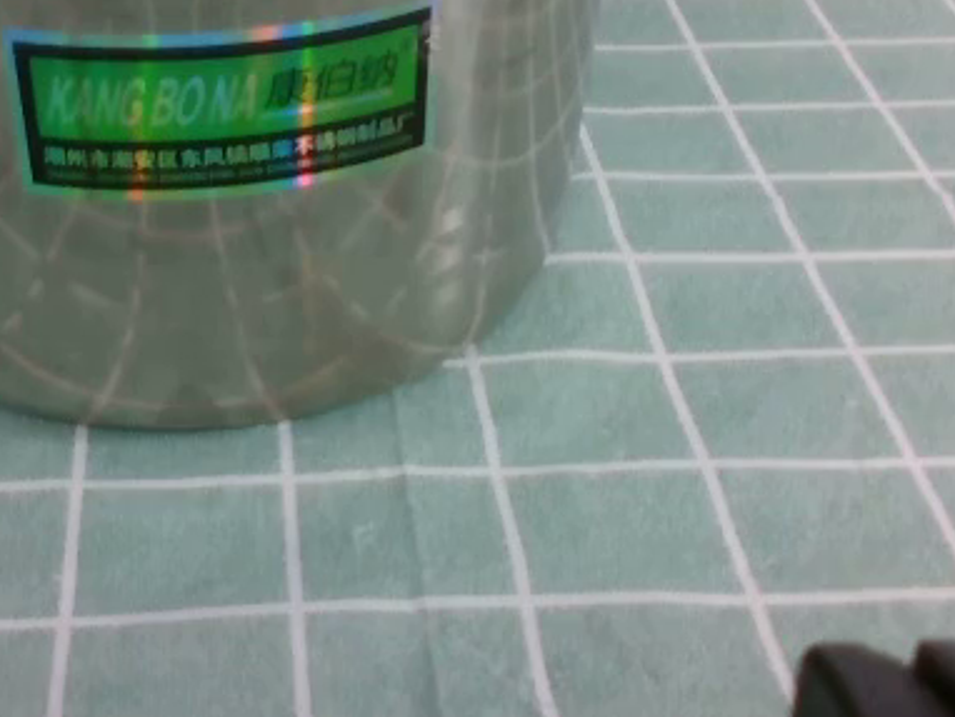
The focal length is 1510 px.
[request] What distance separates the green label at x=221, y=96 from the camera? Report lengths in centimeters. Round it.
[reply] It's about 30 centimeters away.
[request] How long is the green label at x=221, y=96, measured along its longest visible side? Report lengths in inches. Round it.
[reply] It comes to about 3 inches.
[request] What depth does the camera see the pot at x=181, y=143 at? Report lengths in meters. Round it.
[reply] I'd say 0.31 meters.
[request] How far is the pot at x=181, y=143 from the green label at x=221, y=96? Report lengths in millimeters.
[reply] Best guess: 14 millimeters.
